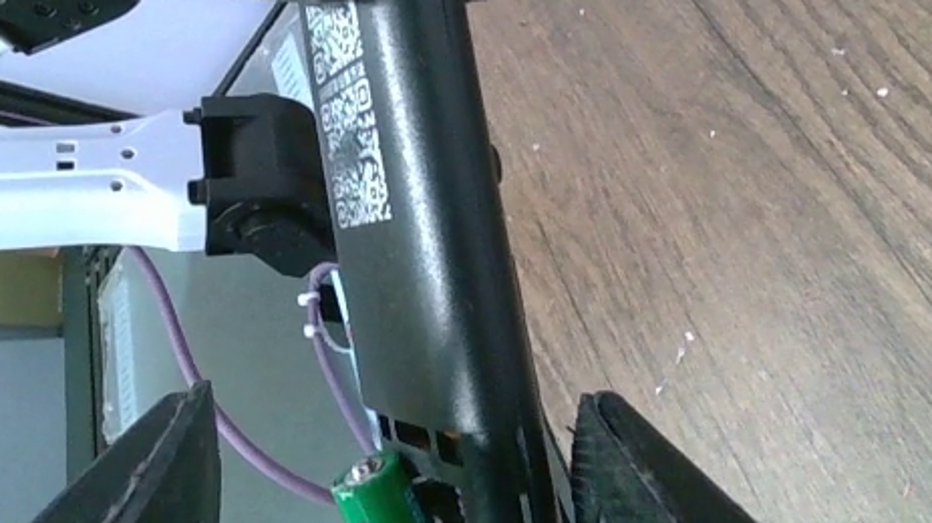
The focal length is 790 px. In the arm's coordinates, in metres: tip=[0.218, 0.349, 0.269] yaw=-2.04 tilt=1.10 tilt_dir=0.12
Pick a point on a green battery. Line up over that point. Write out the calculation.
Green battery: pixel (381, 511)
Spot straight below the gripper: (427, 438)
Gap right in the image ≈ -0.008 m
Gap up in the image ≈ -0.009 m
Image right, in the arm's axes = (cos(yaw), sin(yaw)) = (cos(-2.04), sin(-2.04)) = (-0.452, -0.892)
Image up, in the arm's axes = (-sin(yaw), cos(yaw)) = (0.892, -0.452)
Move = gap right × image right + gap up × image up = -0.008 × (-0.452, -0.892) + (-0.009) × (0.892, -0.452) = (-0.004, 0.011) m
New position = tip + move = (0.218, 0.349) + (-0.004, 0.011) = (0.214, 0.360) m
Length of the move = √((-0.004)² + 0.011²) = 0.012 m
Lined up before moving (within 0.02 m)? 0.012 < 0.02, so yes
